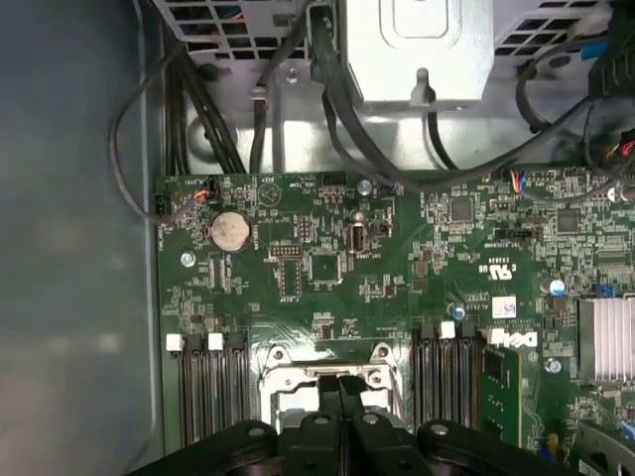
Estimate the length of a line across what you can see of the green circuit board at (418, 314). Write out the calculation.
Physical size ≈ 22.5 cm
Edges: (161, 313), (579, 316)
Size in the image = √((579 − 161)² + (316 − 313)²) = 418 px
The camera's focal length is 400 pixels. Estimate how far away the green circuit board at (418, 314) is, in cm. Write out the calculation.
Depth = focal length × physical size / size in the image = 400 × 22.5 / 418 = 21.5 cm
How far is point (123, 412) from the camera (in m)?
0.172
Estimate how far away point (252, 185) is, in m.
0.208
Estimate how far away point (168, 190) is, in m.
0.207
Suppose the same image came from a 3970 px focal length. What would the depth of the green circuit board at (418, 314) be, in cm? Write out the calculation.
Depth = focal length × physical size / size in the image = 3970 × 22.5 / 418 = 213.7 cm
